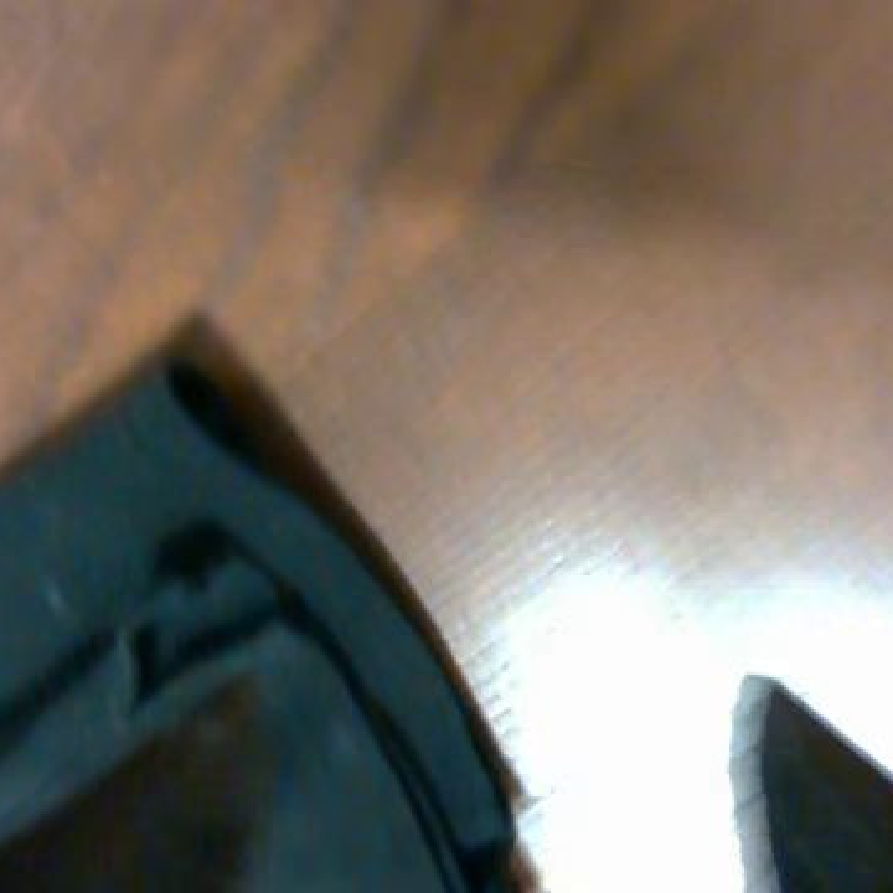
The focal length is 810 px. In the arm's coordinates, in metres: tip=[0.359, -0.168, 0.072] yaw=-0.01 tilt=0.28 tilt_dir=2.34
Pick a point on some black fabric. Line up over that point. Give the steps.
Black fabric: at (132, 579)
Going straight down, the gripper lands at: (582, 519)
Error right in the image ~ -0.113 m
Error up in the image ~ -0.023 m
Image right, in the arm's axes = (cos(yaw), sin(yaw)) = (cos(-0.01), sin(-0.01)) = (1.000, -0.010)
Image up, in the arm's axes = (-sin(yaw), cos(yaw)) = (0.010, 1.000)
Move = error right * image right + error up * image up = -0.113 * (1.000, -0.010) + (-0.023) * (0.010, 1.000) = (-0.113, -0.022) m
Goal = tip + move = (0.359, -0.168) + (-0.113, -0.022) = (0.246, -0.190) m
Length of the move = sqrt((-0.113)**2 + (-0.022)**2) = 0.115 m
Already lined up (within 0.02 m)? 0.115 >= 0.02, so no
